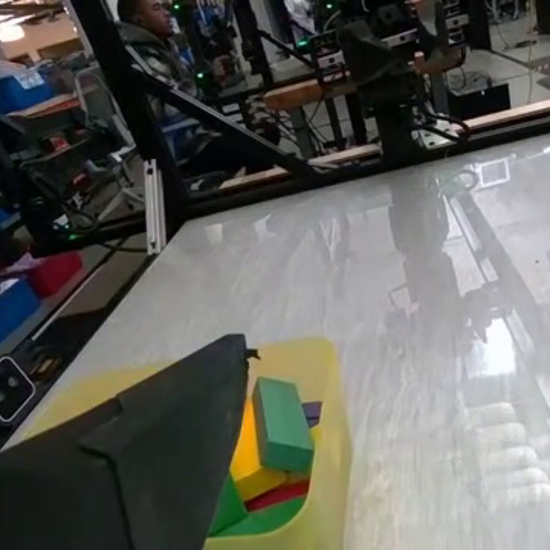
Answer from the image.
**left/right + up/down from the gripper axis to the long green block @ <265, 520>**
left 2.0 in / down 5.2 in

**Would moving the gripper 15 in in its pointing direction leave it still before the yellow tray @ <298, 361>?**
no

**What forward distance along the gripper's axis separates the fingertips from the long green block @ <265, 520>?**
3.3 in

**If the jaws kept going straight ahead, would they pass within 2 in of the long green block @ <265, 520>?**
no

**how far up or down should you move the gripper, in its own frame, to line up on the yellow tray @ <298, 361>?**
down 3.9 in

